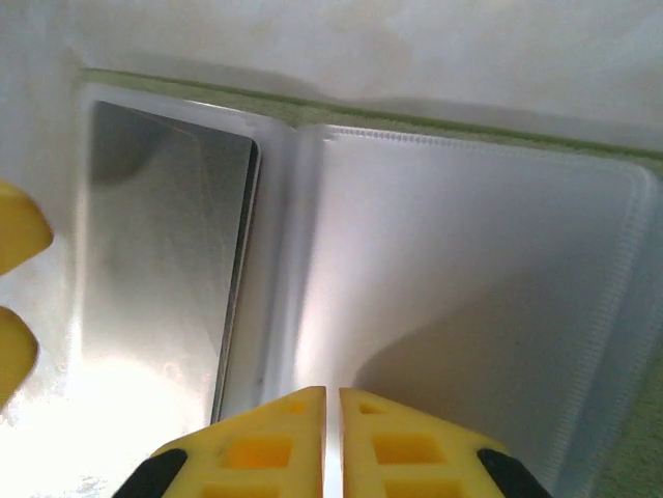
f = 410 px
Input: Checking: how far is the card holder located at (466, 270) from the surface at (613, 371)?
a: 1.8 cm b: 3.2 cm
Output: b
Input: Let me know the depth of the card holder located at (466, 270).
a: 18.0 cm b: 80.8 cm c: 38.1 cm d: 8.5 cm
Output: d
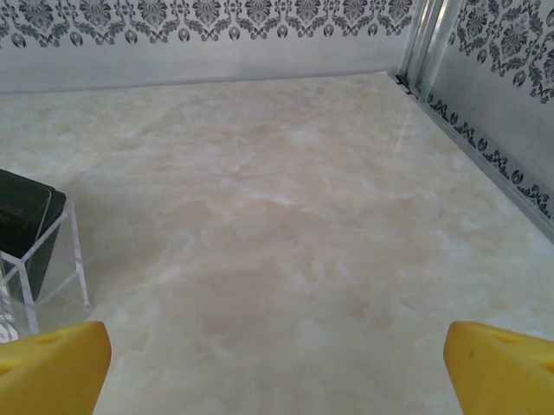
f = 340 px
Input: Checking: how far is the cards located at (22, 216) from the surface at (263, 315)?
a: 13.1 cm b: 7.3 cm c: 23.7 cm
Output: a
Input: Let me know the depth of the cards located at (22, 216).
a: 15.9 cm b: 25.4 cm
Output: a
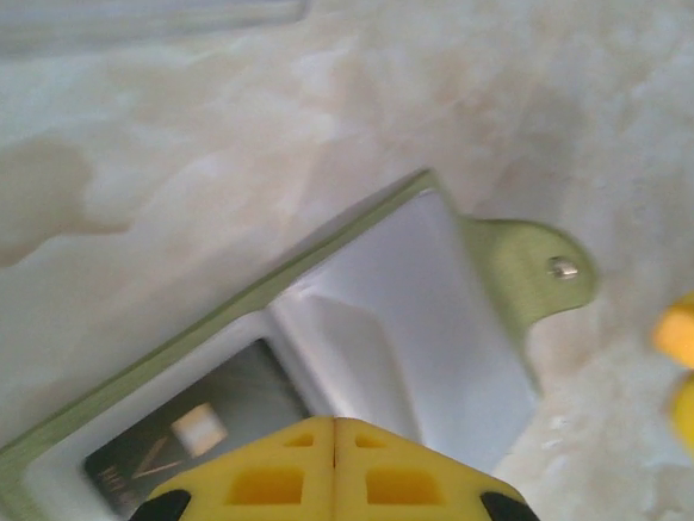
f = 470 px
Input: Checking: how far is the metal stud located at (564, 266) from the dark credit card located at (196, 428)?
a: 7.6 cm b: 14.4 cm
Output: b
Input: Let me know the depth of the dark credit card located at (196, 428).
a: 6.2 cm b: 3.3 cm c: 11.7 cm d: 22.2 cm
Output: c
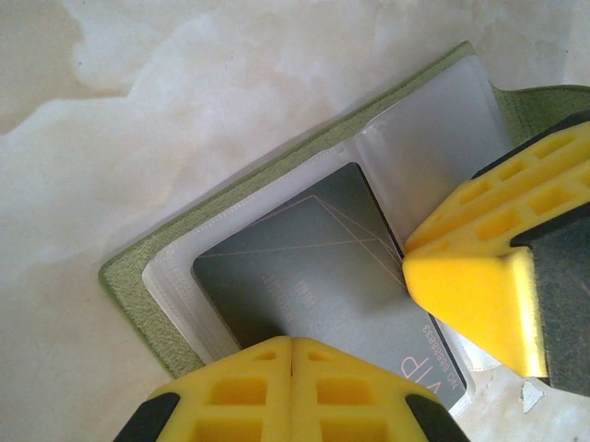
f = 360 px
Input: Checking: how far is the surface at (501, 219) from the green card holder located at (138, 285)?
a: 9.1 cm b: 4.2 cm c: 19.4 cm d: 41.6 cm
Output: a
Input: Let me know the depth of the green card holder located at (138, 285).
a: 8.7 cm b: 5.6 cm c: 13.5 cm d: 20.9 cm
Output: a
